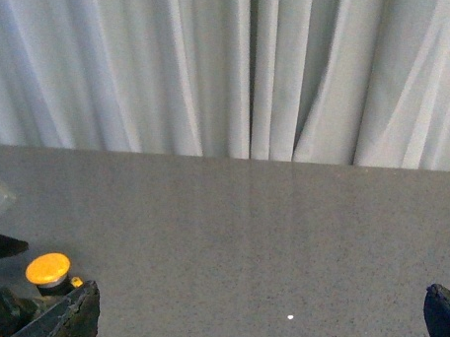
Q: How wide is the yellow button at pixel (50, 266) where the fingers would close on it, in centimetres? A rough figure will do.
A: 4 centimetres
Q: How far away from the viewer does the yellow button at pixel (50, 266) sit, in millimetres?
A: 362 millimetres
